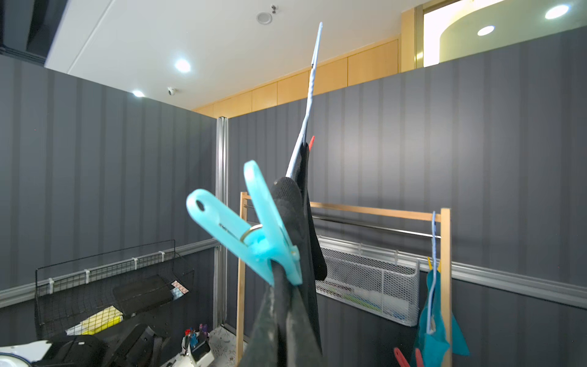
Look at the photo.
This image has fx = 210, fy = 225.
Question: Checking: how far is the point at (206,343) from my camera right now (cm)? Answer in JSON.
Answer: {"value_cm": 41.6}

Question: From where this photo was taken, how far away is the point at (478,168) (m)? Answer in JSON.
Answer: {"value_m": 0.493}

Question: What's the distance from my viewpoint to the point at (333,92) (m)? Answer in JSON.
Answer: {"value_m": 0.701}

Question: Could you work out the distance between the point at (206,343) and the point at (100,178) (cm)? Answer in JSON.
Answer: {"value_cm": 57.8}

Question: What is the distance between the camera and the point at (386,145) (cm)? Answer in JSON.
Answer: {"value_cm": 60.8}

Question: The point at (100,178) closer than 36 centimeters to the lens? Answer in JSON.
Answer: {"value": false}

